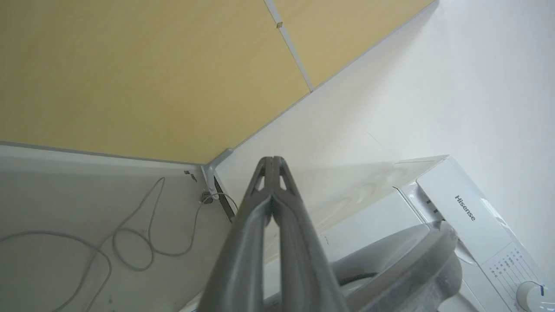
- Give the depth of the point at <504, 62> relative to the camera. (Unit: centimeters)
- approximately 78.7 centimeters
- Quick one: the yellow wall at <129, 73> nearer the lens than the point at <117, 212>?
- yep
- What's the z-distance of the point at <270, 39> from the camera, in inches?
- approximately 25.4 inches
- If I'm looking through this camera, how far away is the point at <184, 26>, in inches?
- approximately 19.6 inches
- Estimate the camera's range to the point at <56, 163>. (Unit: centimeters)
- approximately 62.1 centimeters
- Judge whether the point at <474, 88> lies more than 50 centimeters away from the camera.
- yep
